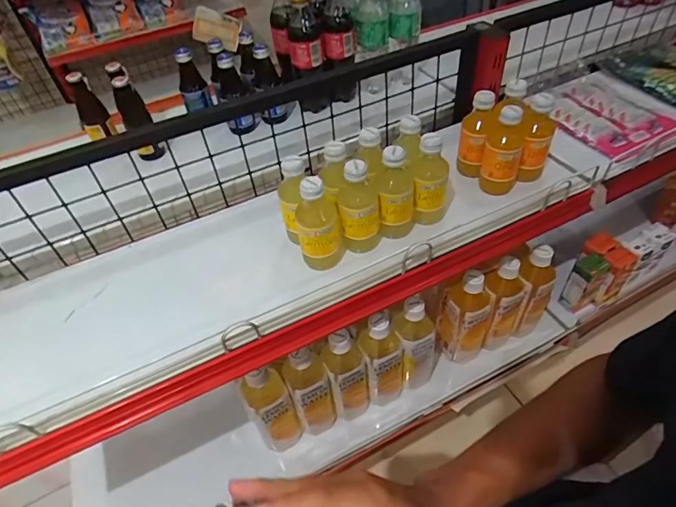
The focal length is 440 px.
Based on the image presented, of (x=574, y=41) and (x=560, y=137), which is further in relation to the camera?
(x=574, y=41)

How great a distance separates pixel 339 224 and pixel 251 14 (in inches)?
74.42

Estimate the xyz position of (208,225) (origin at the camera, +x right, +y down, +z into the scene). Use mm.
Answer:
(-190, -41, 652)

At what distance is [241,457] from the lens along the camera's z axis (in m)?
0.732

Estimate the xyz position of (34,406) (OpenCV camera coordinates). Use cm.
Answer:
(-33.6, 17.0, 49.3)

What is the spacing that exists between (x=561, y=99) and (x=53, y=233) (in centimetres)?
84.6

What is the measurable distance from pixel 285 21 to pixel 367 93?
203 mm

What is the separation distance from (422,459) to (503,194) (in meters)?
0.654

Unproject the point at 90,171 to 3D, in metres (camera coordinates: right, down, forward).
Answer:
(-0.320, -0.106, 0.574)

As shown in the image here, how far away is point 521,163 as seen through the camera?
64.0cm

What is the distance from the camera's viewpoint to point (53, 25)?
174.7 centimetres

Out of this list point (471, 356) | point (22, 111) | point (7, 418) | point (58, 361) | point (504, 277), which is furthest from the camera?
point (22, 111)

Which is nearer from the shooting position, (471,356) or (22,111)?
(471,356)

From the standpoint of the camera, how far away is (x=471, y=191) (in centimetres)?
66.5

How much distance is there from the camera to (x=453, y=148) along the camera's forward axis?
73.8 cm

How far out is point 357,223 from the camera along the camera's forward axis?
556 mm

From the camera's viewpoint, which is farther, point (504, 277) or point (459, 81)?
point (459, 81)

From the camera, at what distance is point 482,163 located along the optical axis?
633 millimetres

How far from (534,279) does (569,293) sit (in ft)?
0.485

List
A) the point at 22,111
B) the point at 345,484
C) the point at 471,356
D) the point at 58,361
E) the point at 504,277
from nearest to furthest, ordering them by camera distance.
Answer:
the point at 345,484
the point at 58,361
the point at 504,277
the point at 471,356
the point at 22,111

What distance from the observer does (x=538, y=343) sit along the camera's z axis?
31.48 inches

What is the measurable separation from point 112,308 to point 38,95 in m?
1.992

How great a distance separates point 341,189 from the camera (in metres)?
0.559
